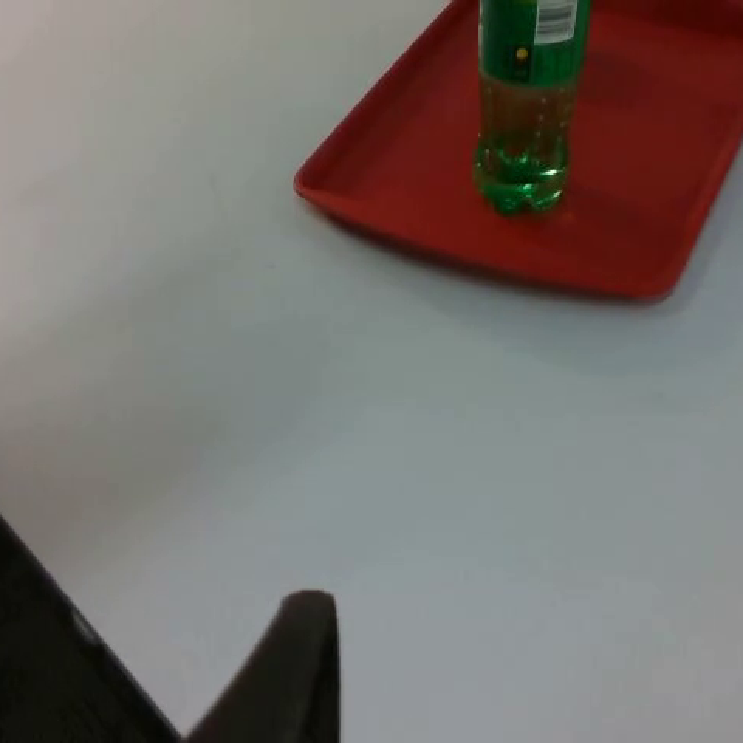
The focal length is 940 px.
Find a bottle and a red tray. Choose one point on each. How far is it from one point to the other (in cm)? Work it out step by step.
Bottle: at (531, 39), depth ≈ 52.0 cm
Red tray: at (677, 73), depth ≈ 70.8 cm
Difference in the image plane ≈ 14.6 cm
Depth difference = 70.8 - 52.0 = 18.8 cm
Distance = sqrt(difference in the image plane^2 + depth difference^2) = sqrt(14.6^2 + 18.8^2) = 23.8 cm
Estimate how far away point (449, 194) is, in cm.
62.9
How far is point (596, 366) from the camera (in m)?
0.520
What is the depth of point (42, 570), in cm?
45.9
